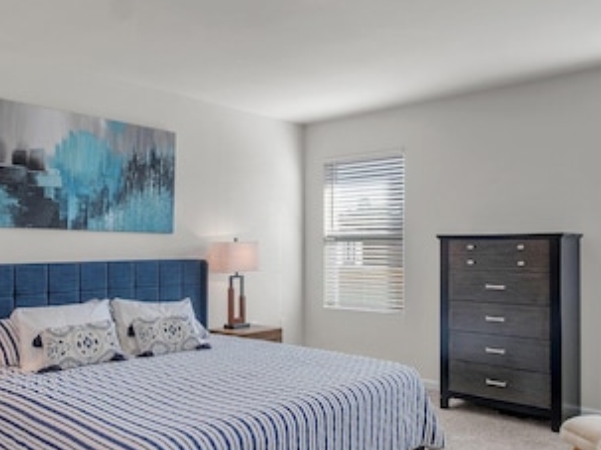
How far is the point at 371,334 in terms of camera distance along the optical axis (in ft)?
18.3

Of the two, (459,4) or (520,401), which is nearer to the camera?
(459,4)

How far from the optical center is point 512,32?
368cm

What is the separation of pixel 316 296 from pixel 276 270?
0.53m

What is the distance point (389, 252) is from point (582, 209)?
1723 millimetres

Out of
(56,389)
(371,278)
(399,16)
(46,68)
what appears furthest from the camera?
(371,278)

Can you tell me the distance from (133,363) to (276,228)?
257 centimetres

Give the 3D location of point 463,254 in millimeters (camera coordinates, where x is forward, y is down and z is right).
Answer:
(4586, 243, 1260)

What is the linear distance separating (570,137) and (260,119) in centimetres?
273

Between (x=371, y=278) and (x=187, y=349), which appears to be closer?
(x=187, y=349)

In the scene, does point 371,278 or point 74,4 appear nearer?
point 74,4

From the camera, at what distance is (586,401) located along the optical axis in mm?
4319

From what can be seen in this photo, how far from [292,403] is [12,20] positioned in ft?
8.83

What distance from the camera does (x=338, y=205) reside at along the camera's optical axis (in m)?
5.92

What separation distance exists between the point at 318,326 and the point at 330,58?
288 cm

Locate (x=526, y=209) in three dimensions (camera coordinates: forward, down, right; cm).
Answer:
(469, -11, 178)

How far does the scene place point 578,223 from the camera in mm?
4412

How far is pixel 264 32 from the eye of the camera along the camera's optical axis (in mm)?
3625

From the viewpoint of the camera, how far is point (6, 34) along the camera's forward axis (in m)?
3.62

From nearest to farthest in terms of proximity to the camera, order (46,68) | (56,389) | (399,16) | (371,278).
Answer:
(56,389), (399,16), (46,68), (371,278)

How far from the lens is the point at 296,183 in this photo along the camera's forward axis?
19.9ft

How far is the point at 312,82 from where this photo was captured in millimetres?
4666

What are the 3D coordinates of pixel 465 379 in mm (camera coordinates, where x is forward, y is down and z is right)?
(4516, 1212, 1273)
